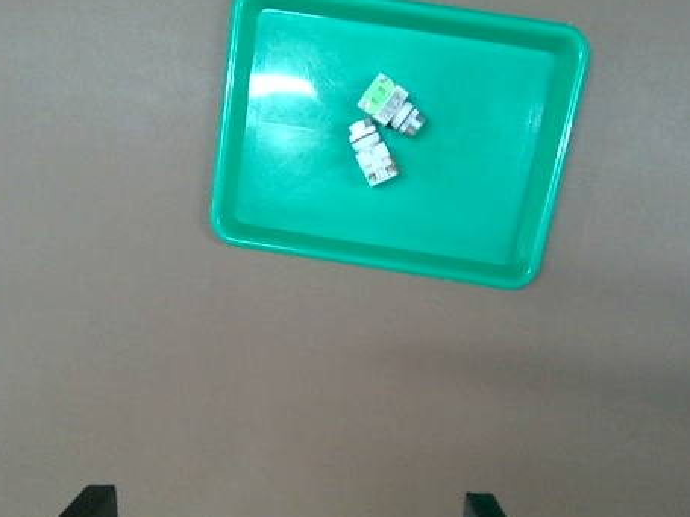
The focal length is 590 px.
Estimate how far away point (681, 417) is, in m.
0.649
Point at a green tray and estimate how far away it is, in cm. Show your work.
Location: (493, 81)
Edges: (224, 109), (562, 160)
Size in pixels = √((562 - 224)² + (160 - 109)²) = 342 px
Physical size ≈ 33.3 cm
Depth = focal length · physical size / size in pixels = 590 · 33.3 / 342 = 57.4 cm
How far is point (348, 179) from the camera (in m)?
0.603
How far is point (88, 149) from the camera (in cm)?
60.7
